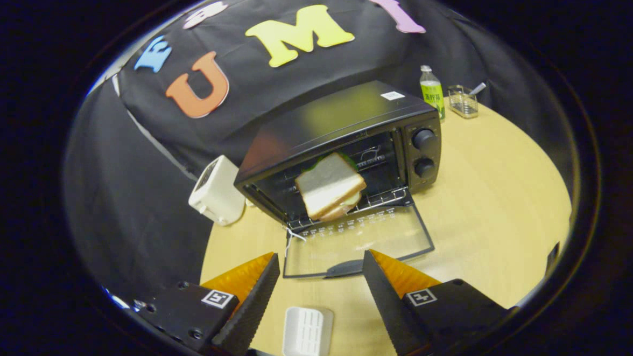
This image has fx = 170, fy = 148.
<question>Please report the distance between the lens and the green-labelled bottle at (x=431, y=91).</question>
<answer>Roughly 32.7 cm from the viewpoint.</answer>
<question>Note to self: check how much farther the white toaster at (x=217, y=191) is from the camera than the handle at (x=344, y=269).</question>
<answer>18.8 cm behind.</answer>
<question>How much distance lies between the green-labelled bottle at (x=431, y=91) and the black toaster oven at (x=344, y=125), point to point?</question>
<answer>Best guess: 34.9 cm.</answer>
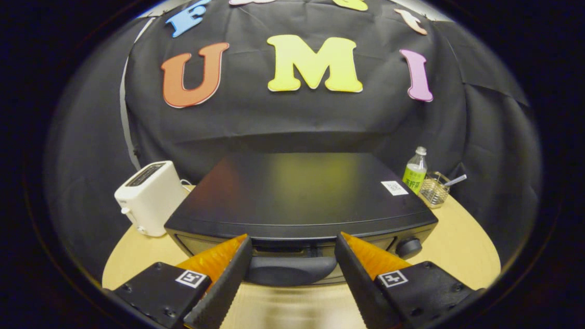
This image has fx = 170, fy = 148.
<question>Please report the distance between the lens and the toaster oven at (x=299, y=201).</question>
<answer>Roughly 18.5 cm from the viewpoint.</answer>
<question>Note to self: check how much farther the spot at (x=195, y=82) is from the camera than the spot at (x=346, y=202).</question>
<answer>32.8 cm behind.</answer>
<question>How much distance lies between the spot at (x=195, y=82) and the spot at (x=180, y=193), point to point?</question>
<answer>Best guess: 48.8 cm.</answer>
